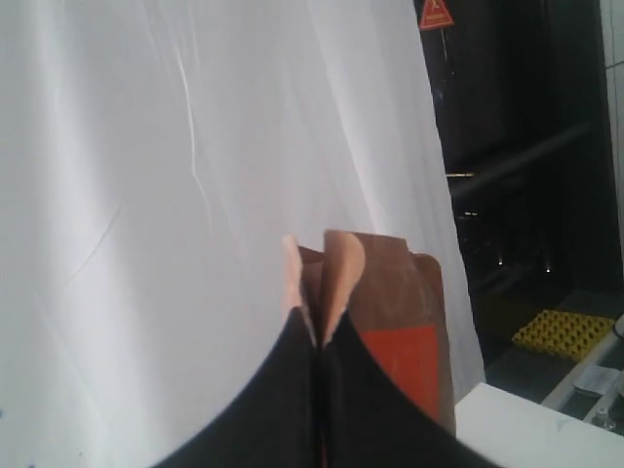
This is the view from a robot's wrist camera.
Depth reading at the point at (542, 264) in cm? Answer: 258.1 cm
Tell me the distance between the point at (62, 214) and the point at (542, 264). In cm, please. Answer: 256.0 cm
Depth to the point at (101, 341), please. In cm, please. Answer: 56.9 cm
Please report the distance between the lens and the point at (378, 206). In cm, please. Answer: 79.0 cm
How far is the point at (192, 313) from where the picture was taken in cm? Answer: 62.7 cm
